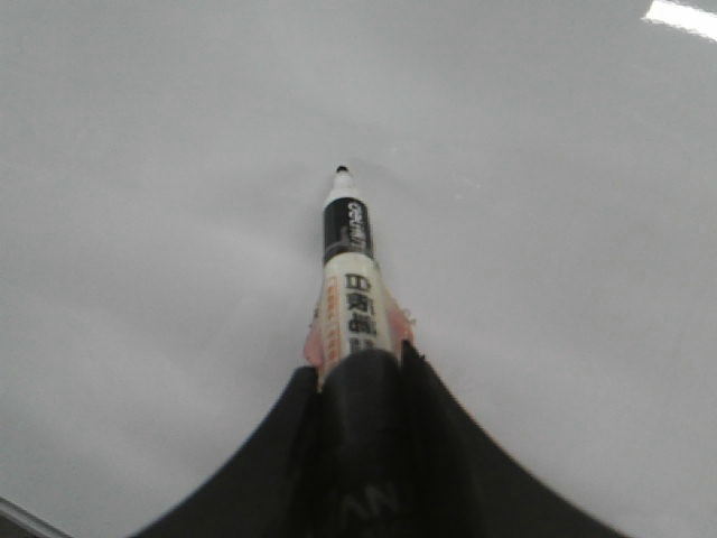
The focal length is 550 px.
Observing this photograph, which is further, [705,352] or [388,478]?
[705,352]

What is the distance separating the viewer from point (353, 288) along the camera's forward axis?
0.149 m

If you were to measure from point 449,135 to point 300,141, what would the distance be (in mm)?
63

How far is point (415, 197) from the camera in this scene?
22.6 centimetres

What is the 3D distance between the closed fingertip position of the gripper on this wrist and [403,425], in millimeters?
28

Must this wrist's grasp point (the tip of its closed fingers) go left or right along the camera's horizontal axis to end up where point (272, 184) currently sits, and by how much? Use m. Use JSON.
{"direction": "left", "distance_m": 0.039}

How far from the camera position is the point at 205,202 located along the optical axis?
9.81 inches

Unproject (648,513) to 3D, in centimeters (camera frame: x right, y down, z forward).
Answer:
(11.7, 10.3, 22.2)

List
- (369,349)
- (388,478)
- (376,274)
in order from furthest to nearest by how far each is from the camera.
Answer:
(376,274) > (369,349) > (388,478)

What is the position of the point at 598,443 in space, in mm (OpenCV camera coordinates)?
(95, 73, 217)

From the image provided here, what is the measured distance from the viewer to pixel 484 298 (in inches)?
8.43

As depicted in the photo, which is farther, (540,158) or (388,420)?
(540,158)

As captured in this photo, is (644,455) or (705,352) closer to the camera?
(705,352)

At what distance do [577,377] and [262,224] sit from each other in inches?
5.58

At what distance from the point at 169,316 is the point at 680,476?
22.9 cm

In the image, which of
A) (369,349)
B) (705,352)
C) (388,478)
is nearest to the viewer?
(388,478)

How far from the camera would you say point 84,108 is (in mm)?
267

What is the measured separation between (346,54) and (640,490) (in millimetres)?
213

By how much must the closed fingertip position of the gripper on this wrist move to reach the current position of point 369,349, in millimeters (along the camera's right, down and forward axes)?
(0, -11, 6)

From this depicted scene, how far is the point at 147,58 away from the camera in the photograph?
0.259 metres

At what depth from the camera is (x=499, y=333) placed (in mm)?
215

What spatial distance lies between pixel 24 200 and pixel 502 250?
0.765ft

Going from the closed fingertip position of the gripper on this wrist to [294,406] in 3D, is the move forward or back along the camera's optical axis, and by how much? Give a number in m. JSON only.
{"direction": "back", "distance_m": 0.019}

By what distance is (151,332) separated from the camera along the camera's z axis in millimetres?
279

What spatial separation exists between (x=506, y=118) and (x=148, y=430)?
0.817 ft

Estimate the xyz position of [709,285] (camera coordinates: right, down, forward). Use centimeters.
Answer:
(12.4, 1.0, 19.4)

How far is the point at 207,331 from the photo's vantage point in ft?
0.872
